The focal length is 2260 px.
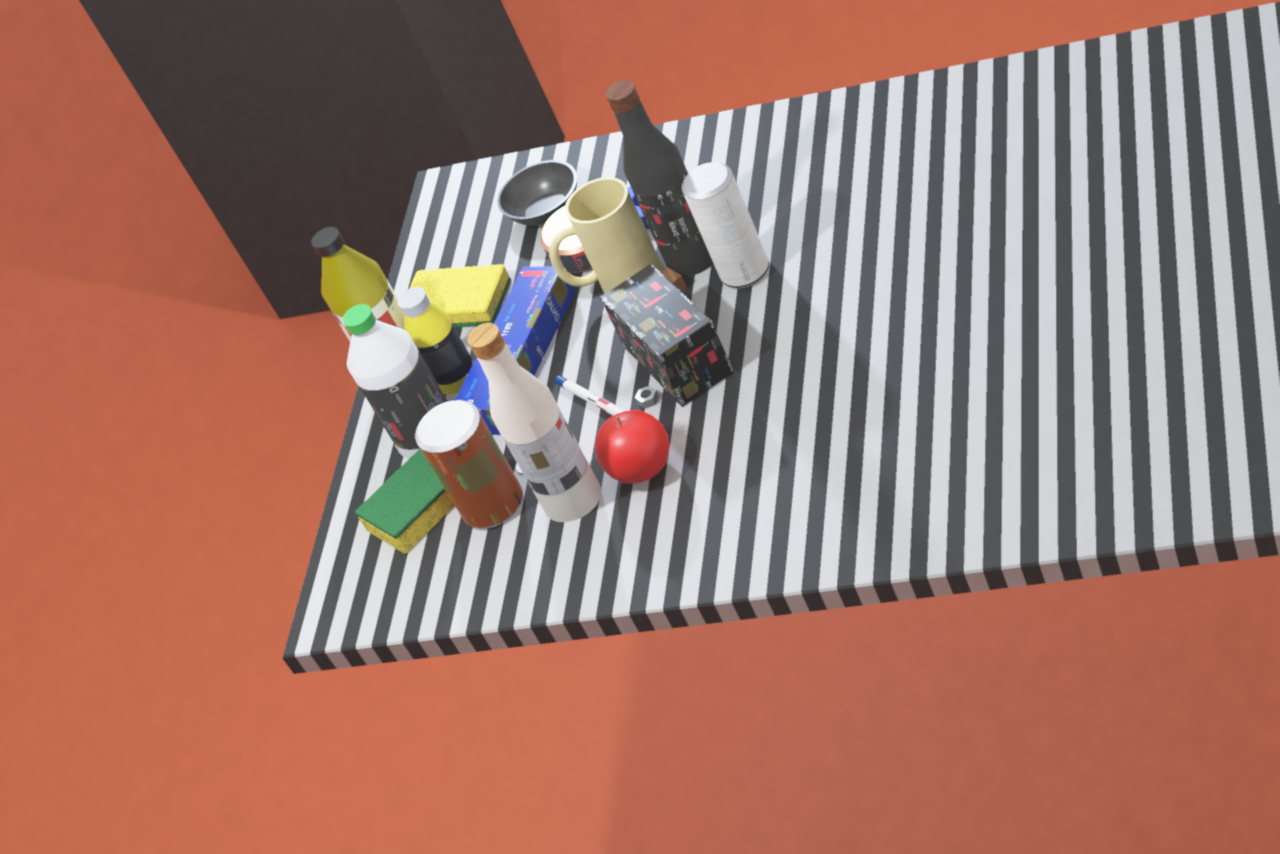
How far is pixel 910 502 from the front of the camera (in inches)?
80.75

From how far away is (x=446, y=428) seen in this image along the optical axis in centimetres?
214.8

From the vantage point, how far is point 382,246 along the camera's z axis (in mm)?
3848

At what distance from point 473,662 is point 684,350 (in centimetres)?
120.3

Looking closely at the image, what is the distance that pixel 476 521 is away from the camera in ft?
7.24

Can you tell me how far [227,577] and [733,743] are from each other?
3.234 ft

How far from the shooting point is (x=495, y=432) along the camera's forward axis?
2300 millimetres

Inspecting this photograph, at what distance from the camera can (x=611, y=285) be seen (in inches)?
93.11

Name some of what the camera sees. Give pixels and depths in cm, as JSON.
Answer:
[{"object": "sponge", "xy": [466, 292], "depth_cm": 244.0}, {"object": "can", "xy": [469, 464], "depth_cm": 215.0}]

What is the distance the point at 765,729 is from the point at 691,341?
3.180 feet

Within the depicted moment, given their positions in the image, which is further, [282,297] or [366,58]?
[282,297]

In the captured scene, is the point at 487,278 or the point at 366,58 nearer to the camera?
the point at 487,278

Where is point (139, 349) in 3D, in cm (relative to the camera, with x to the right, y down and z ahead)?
(-90.9, -14.1, 409.9)

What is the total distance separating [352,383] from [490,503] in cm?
167.9

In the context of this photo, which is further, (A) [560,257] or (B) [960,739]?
(B) [960,739]

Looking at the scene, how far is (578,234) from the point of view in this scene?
2327mm

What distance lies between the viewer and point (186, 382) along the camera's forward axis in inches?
156.85

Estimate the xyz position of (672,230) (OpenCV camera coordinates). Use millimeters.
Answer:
(33, -202, 2326)
